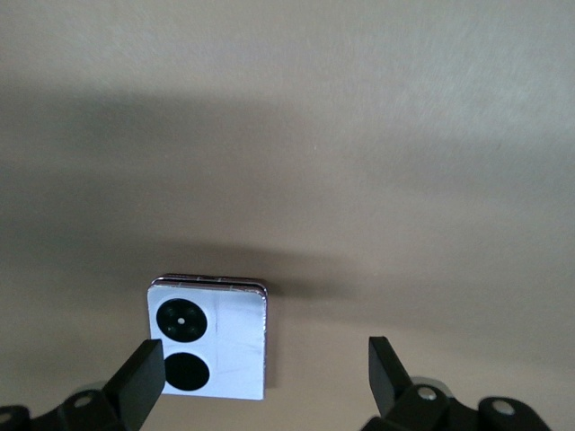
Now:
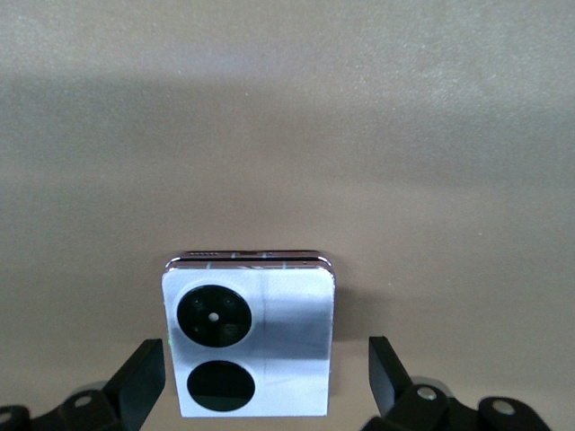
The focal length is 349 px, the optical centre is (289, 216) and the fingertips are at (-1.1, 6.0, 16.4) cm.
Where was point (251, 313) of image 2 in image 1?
[207, 320]
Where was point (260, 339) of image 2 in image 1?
[213, 339]
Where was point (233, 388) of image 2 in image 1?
[193, 373]
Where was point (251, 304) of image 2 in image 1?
[207, 314]
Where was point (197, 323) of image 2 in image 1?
[169, 324]
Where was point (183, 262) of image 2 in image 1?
[163, 281]
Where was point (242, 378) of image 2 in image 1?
[200, 366]
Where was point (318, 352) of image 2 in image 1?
[254, 351]
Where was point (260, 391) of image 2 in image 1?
[213, 377]
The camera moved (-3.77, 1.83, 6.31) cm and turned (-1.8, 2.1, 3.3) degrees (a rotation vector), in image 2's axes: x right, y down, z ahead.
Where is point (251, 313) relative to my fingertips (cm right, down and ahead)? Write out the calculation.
Same point in image 1: (207, 320)
Lens distortion: small
Corrected for the turn = (207, 320) rotated by (1.8, -2.1, -3.3) degrees = (200, 314)
Shift in x = 200 − 251 = -51 px
Pixels from centre = 200 − 289 = -89 px
Depth = (focal length × move right − pixels from centre × move ahead) ÷ shift = (349 × (-3.77) − (-89) × 6.31) ÷ (-51) = (-1315.73 − (-561.59)) ÷ (-51) = -754.14 ÷ (-51) = 14.8 cm
Right of the camera = (x − centre x) × depth ÷ focal length = (251 − 289) × 14.8 ÷ 349 = -1.6 cm
Down from the camera = (y − centre y) × depth ÷ focal length = (313 − 216) × 14.8 ÷ 349 = 4.1 cm
From the fingertips = (right, down, depth) − fingertips = (-1.6, 4.1, 14.8) − (-1.1, 6.0, 16.4) = (-0.5, -1.9, -1.6) cm
Between the fingers? no
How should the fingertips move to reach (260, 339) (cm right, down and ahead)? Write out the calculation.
Same point in image 1: (213, 339)
Lens distortion: small
Corrected for the turn = (213, 339) rotated by (1.8, -2.1, -3.3) degrees = (207, 332)
Shift in x = 207 − 260 = -53 px
Pixels from centre = 207 − 289 = -82 px
Depth = (focal length × move right − pixels from centre × move ahead) ÷ shift = (349 × (-3.77) − (-82) × 6.31) ÷ (-53) = (-1315.73 − (-517.42)) ÷ (-53) = -798.31 ÷ (-53) = 15.1 cm
Right of the camera = (x − centre x) × depth ÷ focal length = (260 − 289) × 15.1 ÷ 349 = -1.3 cm
Down from the camera = (y − centre y) × depth ÷ focal length = (339 − 216) × 15.1 ÷ 349 = 5.3 cm
From the fingertips = (right, down, depth) − fingertips = (-1.3, 5.3, 15.1) − (-1.1, 6.0, 16.4) = (-0.2, -0.7, -1.3) cm
Between the fingers? yes
